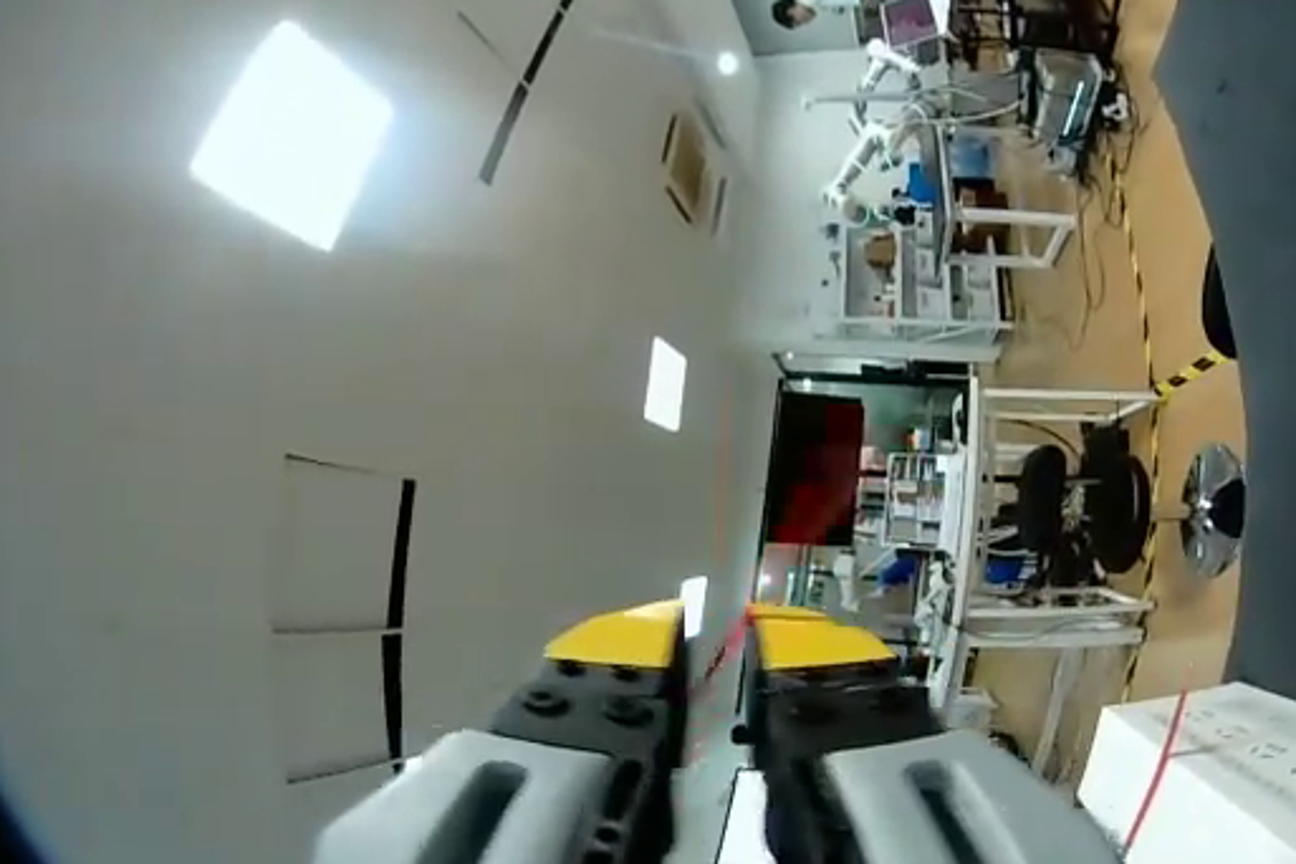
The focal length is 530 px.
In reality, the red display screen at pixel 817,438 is 35.1 centimeters wide.
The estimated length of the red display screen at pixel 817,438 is 60.0 centimeters.
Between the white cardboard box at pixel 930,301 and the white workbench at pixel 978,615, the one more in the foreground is the white workbench.
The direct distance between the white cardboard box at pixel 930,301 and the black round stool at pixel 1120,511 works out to 330.8 centimeters.
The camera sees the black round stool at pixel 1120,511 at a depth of 105.8 centimeters.
